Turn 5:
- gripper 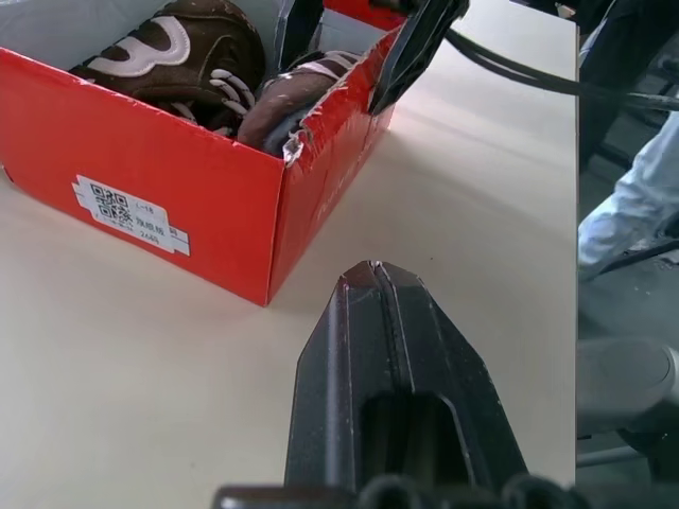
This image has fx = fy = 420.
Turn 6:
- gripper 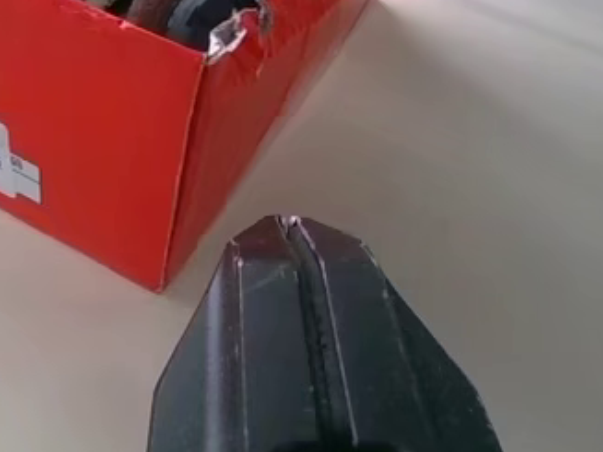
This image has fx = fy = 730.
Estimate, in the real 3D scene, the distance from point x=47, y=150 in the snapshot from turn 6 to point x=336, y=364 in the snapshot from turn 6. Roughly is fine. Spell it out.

Thirteen centimetres

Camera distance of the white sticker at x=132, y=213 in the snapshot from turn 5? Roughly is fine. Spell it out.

Nineteen centimetres

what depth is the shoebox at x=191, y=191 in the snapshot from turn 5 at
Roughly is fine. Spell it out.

Sixteen centimetres

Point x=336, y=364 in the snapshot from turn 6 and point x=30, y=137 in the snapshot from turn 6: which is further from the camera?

Point x=30, y=137 in the snapshot from turn 6

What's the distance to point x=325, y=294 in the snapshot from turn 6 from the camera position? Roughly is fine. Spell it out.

Seven centimetres

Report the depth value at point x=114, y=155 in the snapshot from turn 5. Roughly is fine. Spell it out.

Seventeen centimetres

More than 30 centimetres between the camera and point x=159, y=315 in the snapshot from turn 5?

No

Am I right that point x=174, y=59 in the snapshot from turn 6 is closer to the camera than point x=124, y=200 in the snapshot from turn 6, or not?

Yes

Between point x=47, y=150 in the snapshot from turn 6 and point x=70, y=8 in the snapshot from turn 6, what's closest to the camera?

Point x=70, y=8 in the snapshot from turn 6

